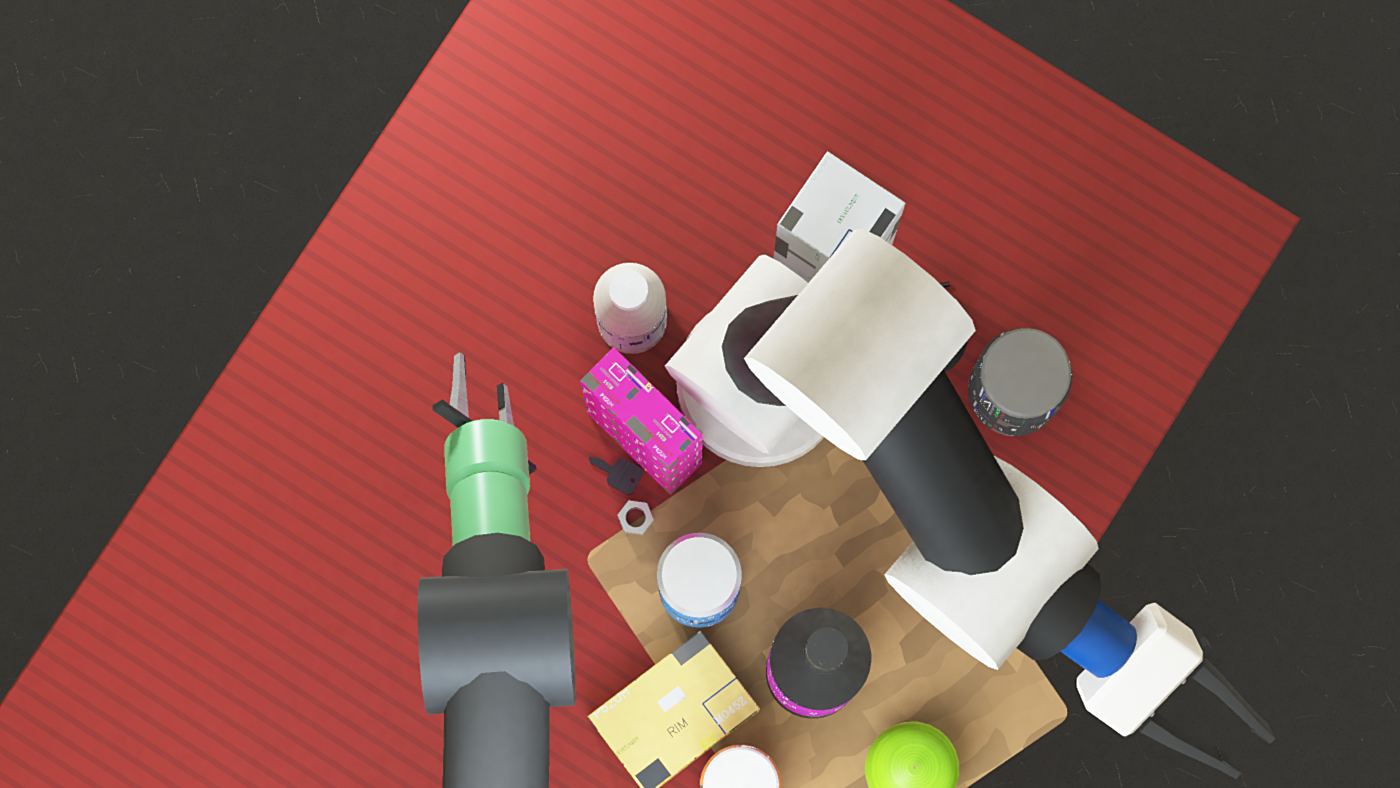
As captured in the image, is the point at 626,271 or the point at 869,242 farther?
the point at 626,271

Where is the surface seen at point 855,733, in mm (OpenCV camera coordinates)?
(126, 275, 2629)

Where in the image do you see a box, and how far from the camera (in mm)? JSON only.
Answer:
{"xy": [642, 421], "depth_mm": 2474}

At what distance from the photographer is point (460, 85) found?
106.50 inches

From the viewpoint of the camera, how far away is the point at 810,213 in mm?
2492

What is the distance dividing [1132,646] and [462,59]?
77.6cm

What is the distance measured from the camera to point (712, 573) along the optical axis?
8.285 feet

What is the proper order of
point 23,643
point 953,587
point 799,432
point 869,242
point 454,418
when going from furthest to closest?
point 23,643 → point 799,432 → point 454,418 → point 953,587 → point 869,242

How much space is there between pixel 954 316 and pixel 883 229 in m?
0.38

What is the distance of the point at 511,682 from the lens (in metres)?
2.30

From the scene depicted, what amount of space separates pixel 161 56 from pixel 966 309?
4.011ft

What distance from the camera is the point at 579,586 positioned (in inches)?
104.18

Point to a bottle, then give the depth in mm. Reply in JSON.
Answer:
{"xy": [818, 662], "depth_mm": 2337}

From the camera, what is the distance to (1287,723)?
11.306 feet

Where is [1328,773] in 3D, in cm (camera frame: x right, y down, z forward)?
(66.5, 40.2, 343.9)

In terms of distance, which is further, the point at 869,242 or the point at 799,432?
the point at 799,432

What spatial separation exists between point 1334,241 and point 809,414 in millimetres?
1506

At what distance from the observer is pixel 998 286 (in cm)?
268.2

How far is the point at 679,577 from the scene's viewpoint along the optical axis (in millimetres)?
2525
